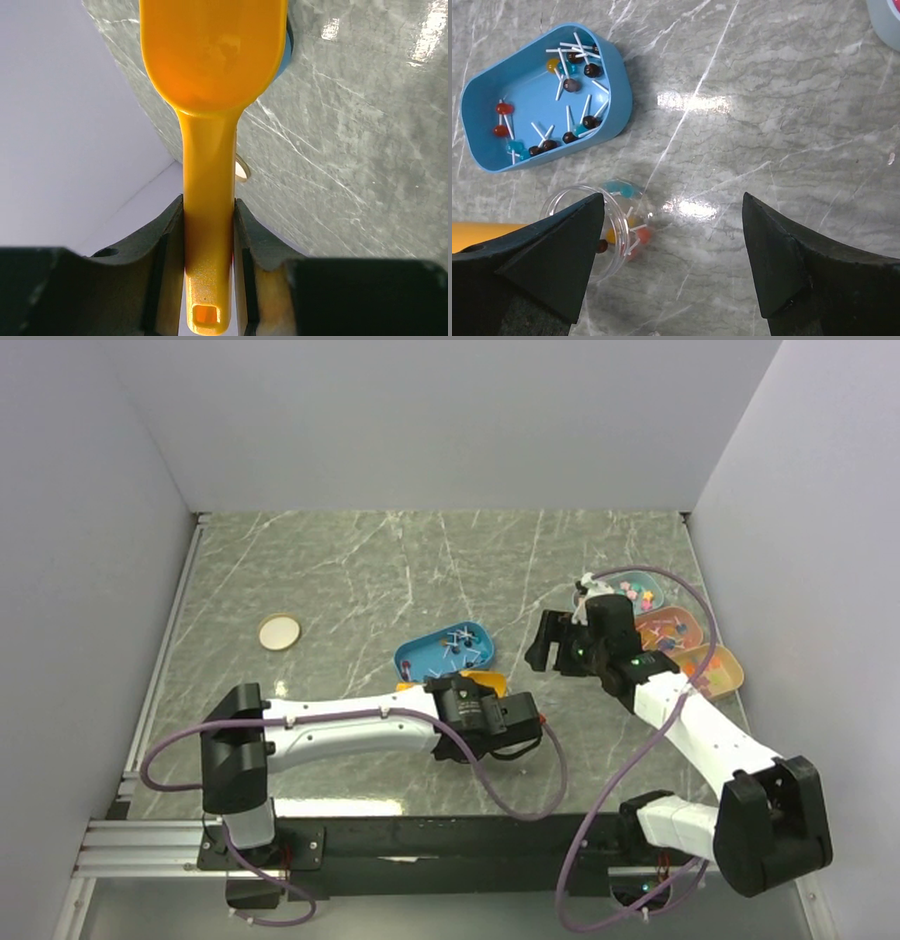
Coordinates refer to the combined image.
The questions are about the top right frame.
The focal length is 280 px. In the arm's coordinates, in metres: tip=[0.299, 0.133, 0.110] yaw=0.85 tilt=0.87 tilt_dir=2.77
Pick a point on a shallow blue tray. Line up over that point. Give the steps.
Shallow blue tray: pixel (494, 77)
Where the gripper would land: (719, 180)
Offset right in the picture ≈ -0.230 m
Offset up in the picture ≈ 0.101 m
Picture right, in the arm's axes = (cos(yaw), sin(yaw)) = (cos(0.85), sin(0.85)) = (0.660, 0.751)
Picture up, in the arm's axes = (-sin(yaw), cos(yaw)) = (-0.751, 0.660)
Move = offset right · picture right + offset up · picture up = -0.230 · (0.660, 0.751) + 0.101 · (-0.751, 0.660) = (-0.228, -0.106) m
Goal = tip + move = (0.299, 0.133) + (-0.228, -0.106) = (0.071, 0.027) m
Distance to move = √((-0.228)² + (-0.106)²) = 0.251 m
Already lined up (within 0.02 m)? 0.251 ≥ 0.02, so no
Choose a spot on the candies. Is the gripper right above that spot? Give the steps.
Candies: pixel (571, 67)
Where the gripper would land: (719, 180)
Offset right in the picture ≈ -0.148 m
Offset up in the picture ≈ 0.109 m
Picture right, in the arm's axes = (cos(yaw), sin(yaw)) = (cos(0.85), sin(0.85)) = (0.660, 0.751)
Picture up, in the arm's axes = (-sin(yaw), cos(yaw)) = (-0.751, 0.660)
Move = offset right · picture right + offset up · picture up = -0.148 · (0.660, 0.751) + 0.109 · (-0.751, 0.660) = (-0.180, -0.039) m
Goal = tip + move = (0.299, 0.133) + (-0.180, -0.039) = (0.119, 0.094) m
Distance to move = √((-0.180)² + (-0.039)²) = 0.184 m
Lined up (within 0.02 m)? 0.184 ≥ 0.02, so no
